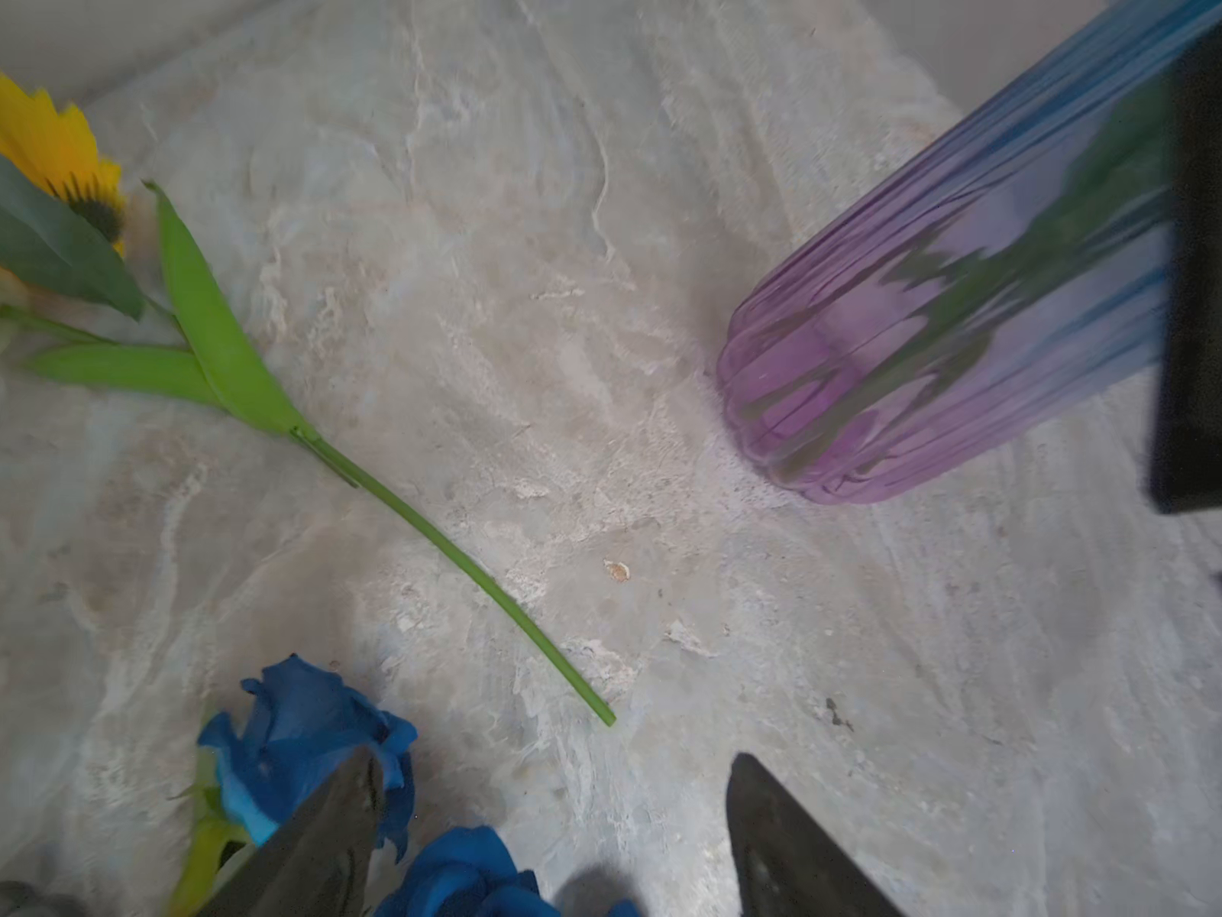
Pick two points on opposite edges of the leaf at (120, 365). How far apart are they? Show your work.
Physical size ≈ 6.5 cm
Opposite edges: (41, 353), (206, 380)
Apparent size = sqrt((206 - 41)^2 + (380 - 353)^2) = 167 px
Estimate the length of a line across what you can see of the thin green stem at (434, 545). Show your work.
Physical size ≈ 16.5 cm
Opposite edges: (308, 429), (608, 705)
Apparent size = sqrt((608 - 308)^2 + (705 - 429)^2) = 408 px
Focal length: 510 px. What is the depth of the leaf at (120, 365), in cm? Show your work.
Depth = focal length * physical size / apparent size = 510 * 6.5 / 167 = 19.9 cm
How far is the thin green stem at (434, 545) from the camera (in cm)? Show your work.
Depth = focal length * physical size / apparent size = 510 * 16.5 / 408 = 20.6 cm
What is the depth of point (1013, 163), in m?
0.130
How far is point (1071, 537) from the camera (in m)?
0.264
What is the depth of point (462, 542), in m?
0.217
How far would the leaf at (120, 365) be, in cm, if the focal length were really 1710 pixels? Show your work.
Depth = focal length * physical size / apparent size = 1710 * 6.5 / 167 = 66.6 cm
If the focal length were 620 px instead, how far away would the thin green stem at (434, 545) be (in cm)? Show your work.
Depth = focal length * physical size / apparent size = 620 * 16.5 / 408 = 25.1 cm
